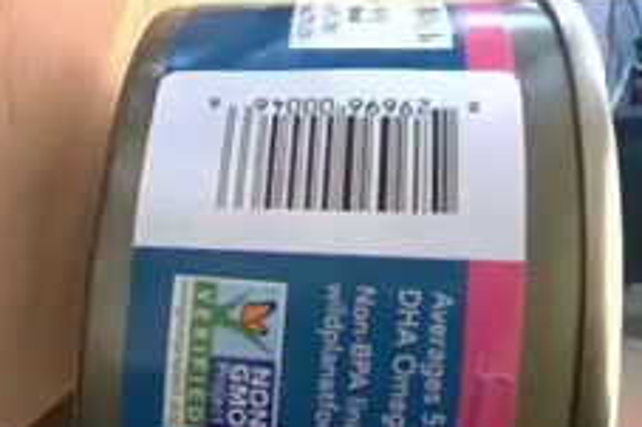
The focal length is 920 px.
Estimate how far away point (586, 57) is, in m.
0.083
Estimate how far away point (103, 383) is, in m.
0.082
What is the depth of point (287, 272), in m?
0.079
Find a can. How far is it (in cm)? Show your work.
Location: (352, 360)
Endpoints: (88, 319), (617, 370)
Span in pixels = √((617 − 88)² + (370 − 319)²) = 531 px
Actual span ≈ 4.5 cm
Distance = focal length × actual span ÷ span in pixels = 920 × 4.5 ÷ 531 = 7.8 cm
